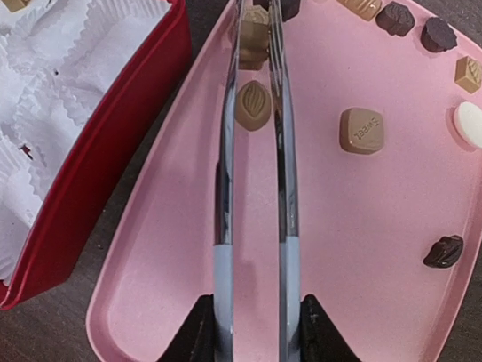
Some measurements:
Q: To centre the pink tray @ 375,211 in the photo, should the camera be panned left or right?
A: Right
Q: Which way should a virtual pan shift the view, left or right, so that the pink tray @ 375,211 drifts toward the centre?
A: Right
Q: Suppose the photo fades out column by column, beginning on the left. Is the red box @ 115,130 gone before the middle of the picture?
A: Yes
